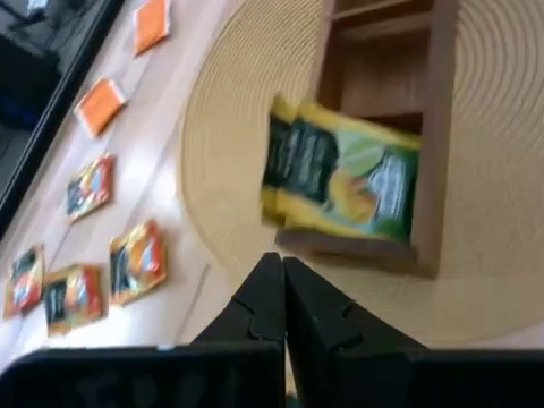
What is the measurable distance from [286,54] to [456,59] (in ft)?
0.46

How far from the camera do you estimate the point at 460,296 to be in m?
0.21

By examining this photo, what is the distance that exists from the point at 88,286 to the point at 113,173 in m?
0.12

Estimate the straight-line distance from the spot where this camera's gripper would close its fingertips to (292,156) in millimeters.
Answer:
102

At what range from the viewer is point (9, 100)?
2.26 m

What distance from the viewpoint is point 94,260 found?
1.209ft

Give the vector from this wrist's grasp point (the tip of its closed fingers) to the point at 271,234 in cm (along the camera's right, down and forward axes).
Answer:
(-0.5, 0.2, 16.6)

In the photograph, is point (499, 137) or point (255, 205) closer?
point (499, 137)

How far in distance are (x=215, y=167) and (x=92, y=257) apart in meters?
0.17

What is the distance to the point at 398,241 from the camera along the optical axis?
0.19 m

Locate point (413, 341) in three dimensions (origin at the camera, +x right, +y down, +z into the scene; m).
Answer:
(0.024, 0.023, 0.063)

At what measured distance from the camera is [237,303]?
74 mm

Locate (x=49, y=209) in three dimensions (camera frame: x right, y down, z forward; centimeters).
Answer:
(-27.9, 0.6, 44.2)

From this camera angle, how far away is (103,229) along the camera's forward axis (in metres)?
0.38

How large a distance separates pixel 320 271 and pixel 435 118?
0.12 metres

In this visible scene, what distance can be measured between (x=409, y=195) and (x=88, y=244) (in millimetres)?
328

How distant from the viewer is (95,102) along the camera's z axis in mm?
456

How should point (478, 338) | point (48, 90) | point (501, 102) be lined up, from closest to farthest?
1. point (478, 338)
2. point (501, 102)
3. point (48, 90)

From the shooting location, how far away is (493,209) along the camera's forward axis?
0.21m

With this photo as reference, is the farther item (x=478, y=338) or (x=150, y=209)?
(x=150, y=209)

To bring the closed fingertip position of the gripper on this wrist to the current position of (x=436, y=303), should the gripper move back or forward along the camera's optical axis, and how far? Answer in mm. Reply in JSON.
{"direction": "forward", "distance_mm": 101}

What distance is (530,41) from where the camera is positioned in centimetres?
23.2

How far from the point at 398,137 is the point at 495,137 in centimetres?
6.5

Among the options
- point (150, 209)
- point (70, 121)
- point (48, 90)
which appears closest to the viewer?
point (150, 209)

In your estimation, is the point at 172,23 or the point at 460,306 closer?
the point at 460,306

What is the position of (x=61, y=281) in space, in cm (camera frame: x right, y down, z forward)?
(-22.2, 8.2, 37.2)

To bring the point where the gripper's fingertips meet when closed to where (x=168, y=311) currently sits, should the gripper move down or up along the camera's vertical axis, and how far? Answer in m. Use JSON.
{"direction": "down", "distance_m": 0.070}
